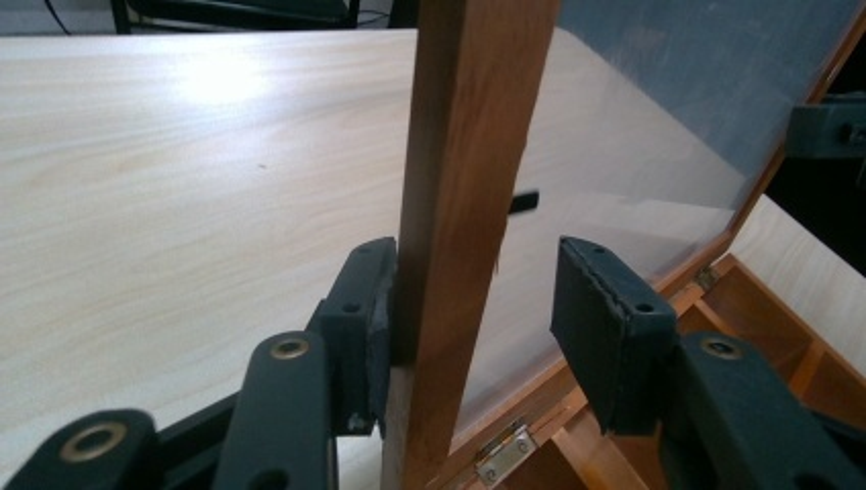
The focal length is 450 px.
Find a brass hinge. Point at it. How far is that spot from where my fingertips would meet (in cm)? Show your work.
Where the fingertips would meet: at (470, 274), depth ≈ 11.4 cm
Brass hinge: at (513, 444), depth ≈ 15.5 cm
Ahead = object depth - fingertip depth = 15.5 - 11.4 = 4.1 cm
Right of the fingertips ≈ 1.9 cm
Down from the fingertips ≈ 6.2 cm
Total distance = √(ahead² + right² + down²) = √(4.1² + 1.9² + 6.2²) = 7.7 cm
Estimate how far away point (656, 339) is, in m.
0.065
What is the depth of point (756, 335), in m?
0.261
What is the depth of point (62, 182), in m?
0.208
